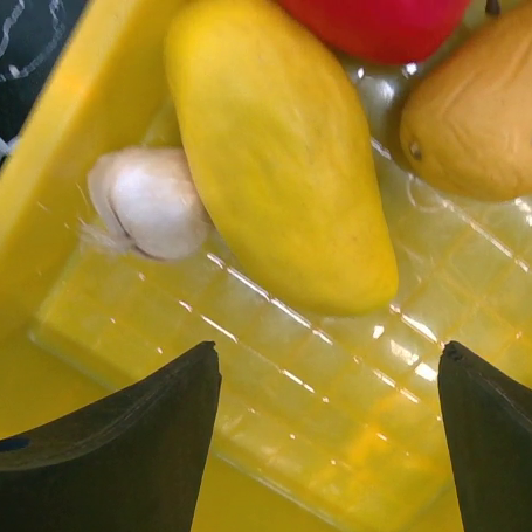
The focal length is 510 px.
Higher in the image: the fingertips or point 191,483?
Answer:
the fingertips
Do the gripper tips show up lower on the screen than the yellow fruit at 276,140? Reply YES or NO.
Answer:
YES
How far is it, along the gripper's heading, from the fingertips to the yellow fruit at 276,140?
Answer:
5.5cm
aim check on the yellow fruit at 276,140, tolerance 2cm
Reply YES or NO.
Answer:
NO
